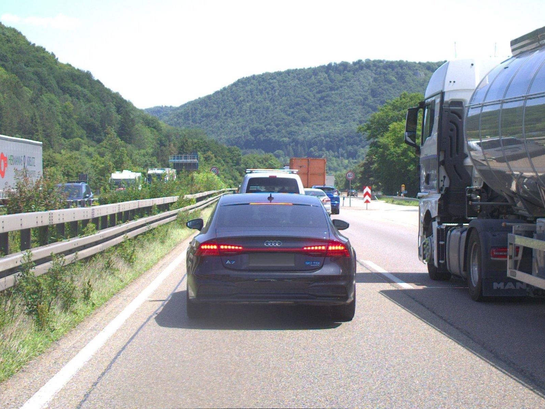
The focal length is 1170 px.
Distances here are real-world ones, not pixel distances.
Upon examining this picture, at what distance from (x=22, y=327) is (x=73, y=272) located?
2.25m

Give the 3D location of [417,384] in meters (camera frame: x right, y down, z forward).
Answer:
(1.11, 1.37, 8.96)

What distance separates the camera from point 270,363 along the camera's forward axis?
9970mm

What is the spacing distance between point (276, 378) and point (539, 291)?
20.5ft

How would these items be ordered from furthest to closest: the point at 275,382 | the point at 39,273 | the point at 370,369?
the point at 39,273, the point at 370,369, the point at 275,382

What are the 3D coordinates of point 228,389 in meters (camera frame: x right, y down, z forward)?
(-0.33, 1.38, 8.75)

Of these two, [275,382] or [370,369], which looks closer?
[275,382]

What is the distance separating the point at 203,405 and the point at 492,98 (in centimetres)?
861

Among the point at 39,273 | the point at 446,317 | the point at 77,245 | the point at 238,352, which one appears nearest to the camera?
the point at 238,352

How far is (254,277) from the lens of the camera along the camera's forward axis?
38.7 feet

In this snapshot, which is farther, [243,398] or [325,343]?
[325,343]

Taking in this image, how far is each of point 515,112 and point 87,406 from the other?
775cm

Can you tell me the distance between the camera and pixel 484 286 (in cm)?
1552

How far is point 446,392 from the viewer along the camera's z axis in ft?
28.5

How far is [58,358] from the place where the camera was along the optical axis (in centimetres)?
1035

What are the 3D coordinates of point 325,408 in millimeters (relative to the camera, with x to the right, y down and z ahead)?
(362, 1398, 8049)

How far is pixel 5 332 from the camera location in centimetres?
1010

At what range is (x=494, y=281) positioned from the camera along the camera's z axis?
14946 mm

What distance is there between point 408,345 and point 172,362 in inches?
99.9

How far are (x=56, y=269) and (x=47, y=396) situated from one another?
5.70 metres

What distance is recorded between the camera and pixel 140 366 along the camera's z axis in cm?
978

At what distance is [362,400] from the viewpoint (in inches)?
331

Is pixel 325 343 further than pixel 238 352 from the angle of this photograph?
Yes
